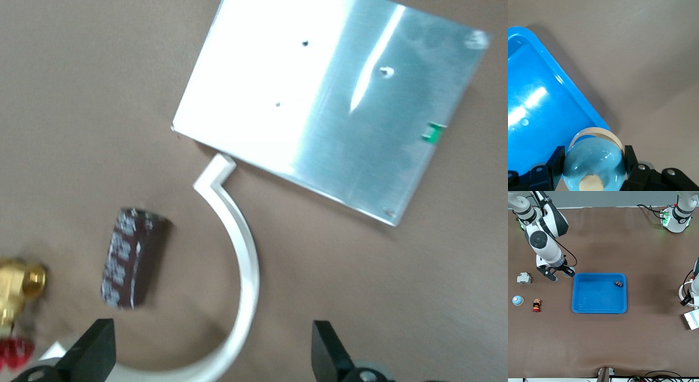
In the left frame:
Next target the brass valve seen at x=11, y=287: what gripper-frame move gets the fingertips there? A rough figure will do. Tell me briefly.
You'd move 15 centimetres left, 0 centimetres up and 7 centimetres forward.
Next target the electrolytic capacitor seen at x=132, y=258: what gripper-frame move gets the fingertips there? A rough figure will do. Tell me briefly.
You'd move 5 centimetres left, 3 centimetres up and 5 centimetres forward.
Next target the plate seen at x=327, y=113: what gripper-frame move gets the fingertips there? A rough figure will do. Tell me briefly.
You'd move 6 centimetres right, 11 centimetres up and 2 centimetres forward.
